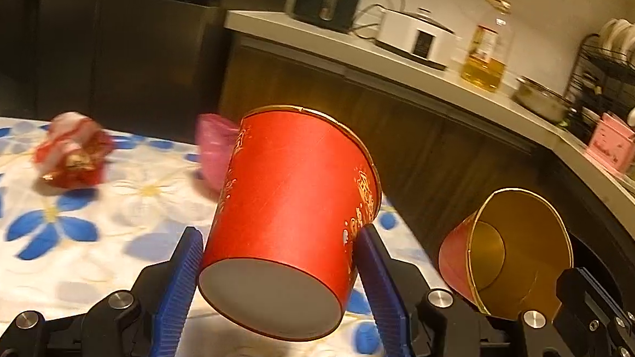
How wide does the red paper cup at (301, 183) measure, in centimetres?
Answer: Around 5.0 centimetres.
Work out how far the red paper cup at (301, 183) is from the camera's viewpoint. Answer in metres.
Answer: Around 0.121 metres.
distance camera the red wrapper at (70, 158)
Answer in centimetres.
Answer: Around 28.5 centimetres.
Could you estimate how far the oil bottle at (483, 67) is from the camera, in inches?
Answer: Around 39.9 inches.
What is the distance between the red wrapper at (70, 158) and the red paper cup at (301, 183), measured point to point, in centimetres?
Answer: Around 26.8 centimetres.
